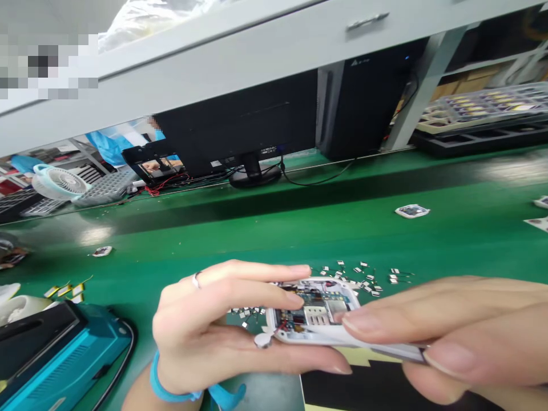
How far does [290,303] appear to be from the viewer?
0.087 metres

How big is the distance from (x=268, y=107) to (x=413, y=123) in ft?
1.402

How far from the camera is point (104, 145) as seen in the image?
0.942m

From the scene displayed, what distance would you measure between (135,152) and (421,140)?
956mm

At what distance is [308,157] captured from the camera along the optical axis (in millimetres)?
710

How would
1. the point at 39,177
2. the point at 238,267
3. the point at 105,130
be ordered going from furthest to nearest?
the point at 105,130 → the point at 39,177 → the point at 238,267

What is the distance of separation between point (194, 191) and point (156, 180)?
0.652ft

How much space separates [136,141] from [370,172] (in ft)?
4.425

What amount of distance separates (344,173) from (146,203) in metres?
0.722

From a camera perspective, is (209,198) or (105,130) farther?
(105,130)

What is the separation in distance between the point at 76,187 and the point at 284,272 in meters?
1.149

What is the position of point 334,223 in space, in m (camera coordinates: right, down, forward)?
(0.131, 0.055, 0.458)

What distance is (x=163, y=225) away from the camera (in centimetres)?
54.5

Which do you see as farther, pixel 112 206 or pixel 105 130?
pixel 105 130

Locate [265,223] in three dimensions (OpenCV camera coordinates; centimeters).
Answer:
(-2.6, 6.1, 46.8)

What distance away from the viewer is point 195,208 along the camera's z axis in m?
0.579

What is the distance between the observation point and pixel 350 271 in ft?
1.155

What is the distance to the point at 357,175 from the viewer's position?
61.3cm

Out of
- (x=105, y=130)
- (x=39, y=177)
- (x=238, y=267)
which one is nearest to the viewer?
(x=238, y=267)

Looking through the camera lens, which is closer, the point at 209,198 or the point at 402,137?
the point at 209,198

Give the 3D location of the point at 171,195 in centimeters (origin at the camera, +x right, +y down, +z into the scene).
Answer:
(-41.7, -5.6, 64.7)

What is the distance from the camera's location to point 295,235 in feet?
1.407

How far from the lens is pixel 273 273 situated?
99mm
